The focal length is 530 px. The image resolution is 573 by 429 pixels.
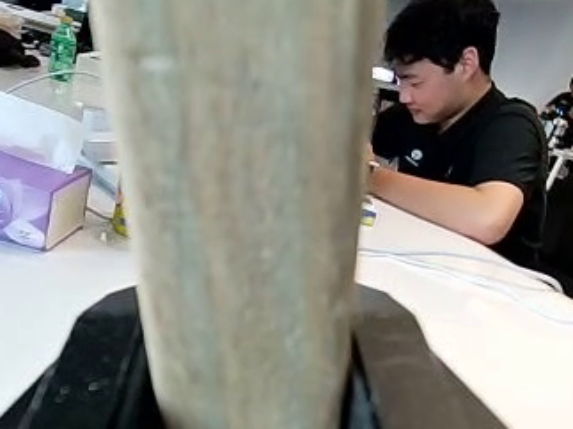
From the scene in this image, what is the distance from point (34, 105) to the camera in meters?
0.478

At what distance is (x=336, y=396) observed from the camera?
0.062 meters

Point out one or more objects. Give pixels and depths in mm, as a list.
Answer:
- leg (233, 55): 49 mm

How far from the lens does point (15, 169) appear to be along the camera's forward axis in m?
0.455

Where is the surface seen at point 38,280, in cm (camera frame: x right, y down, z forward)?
(-19.7, 5.3, 40.8)

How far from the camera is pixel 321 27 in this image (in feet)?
0.160

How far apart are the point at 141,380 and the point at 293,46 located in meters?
0.040

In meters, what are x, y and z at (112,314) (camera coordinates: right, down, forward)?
(-0.024, 0.014, 0.071)

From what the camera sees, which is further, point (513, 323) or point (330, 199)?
point (513, 323)

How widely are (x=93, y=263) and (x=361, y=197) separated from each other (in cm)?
44.5

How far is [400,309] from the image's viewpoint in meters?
0.076

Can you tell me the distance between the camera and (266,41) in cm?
4.9

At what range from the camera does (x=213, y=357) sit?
0.059 m

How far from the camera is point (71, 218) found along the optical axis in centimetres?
50.4

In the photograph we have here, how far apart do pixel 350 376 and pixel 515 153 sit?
1.064 metres

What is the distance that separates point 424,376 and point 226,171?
33 mm

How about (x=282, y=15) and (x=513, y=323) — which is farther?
(x=513, y=323)
